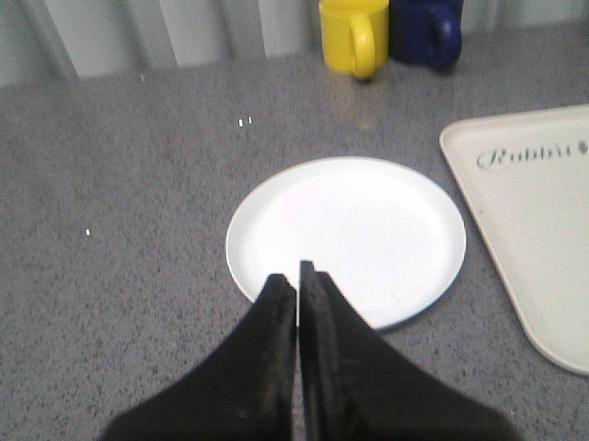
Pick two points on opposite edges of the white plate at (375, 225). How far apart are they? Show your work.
Actual span ≈ 18.3 cm
Edges: (236, 211), (461, 262)
Apparent span = sqrt((461 - 236)^2 + (262 - 211)^2) = 231 px
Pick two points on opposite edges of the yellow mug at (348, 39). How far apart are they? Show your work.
Actual span ≈ 8.3 cm
Edges: (322, 39), (387, 39)
Apparent span = 387 - 322 = 65 px
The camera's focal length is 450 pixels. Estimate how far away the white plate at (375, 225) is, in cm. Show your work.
Distance from the camera = focal length * actual span / apparent span = 450 * 18.3 / 231 = 35.6 cm
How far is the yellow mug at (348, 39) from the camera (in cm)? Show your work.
Distance from the camera = focal length * actual span / apparent span = 450 * 8.3 / 65 = 57.5 cm
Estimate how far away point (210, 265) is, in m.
0.372
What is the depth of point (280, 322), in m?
0.093
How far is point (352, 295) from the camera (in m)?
0.329
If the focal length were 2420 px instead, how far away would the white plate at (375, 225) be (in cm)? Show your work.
Distance from the camera = focal length * actual span / apparent span = 2420 * 18.3 / 231 = 191.7 cm
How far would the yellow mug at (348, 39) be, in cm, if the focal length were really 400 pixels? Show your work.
Distance from the camera = focal length * actual span / apparent span = 400 * 8.3 / 65 = 51.1 cm
